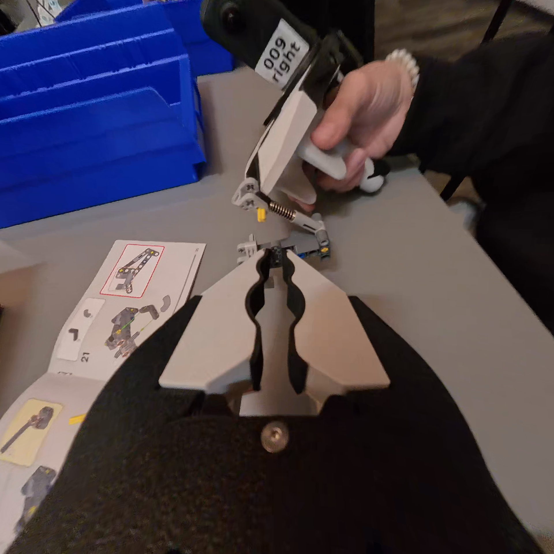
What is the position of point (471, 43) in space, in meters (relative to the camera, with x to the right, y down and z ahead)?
(1.467, -1.758, 1.752)

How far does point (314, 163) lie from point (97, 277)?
229 mm

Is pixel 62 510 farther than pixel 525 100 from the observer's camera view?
No

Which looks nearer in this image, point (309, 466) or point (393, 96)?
point (309, 466)

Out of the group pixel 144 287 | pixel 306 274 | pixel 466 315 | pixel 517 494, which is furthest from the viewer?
pixel 144 287

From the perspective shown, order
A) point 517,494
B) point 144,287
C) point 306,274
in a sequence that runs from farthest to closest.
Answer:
1. point 144,287
2. point 517,494
3. point 306,274

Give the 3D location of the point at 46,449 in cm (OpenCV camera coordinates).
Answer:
(-15.5, 11.5, 15.6)

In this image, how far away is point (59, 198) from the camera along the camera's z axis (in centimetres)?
25.9

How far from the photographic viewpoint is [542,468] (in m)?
0.136

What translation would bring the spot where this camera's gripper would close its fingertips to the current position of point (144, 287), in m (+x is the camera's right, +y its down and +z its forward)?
(-0.125, 0.024, 0.066)

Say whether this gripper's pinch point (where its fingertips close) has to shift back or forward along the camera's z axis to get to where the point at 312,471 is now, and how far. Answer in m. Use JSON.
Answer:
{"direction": "back", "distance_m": 0.108}

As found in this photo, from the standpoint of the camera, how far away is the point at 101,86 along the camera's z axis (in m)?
0.324

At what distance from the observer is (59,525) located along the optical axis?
0.041 metres

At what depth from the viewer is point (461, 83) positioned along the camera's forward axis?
19.0 centimetres

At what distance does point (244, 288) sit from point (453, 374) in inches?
6.39

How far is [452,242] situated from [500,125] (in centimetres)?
10.4

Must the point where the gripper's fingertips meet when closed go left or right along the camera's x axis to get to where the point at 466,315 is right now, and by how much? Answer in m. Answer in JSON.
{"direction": "right", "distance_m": 0.145}

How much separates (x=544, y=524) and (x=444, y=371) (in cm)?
8.2

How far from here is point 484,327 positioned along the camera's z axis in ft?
0.569

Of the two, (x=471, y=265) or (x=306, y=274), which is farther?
(x=471, y=265)

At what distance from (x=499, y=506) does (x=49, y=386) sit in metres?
0.262

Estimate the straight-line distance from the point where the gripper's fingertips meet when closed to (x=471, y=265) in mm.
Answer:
170

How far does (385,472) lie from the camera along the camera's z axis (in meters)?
0.045

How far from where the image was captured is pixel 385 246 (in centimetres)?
21.3

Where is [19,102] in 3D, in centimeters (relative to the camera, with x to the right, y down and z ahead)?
(-35.5, -24.0, 32.0)

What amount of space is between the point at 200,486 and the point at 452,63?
305mm

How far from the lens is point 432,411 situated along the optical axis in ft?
0.192
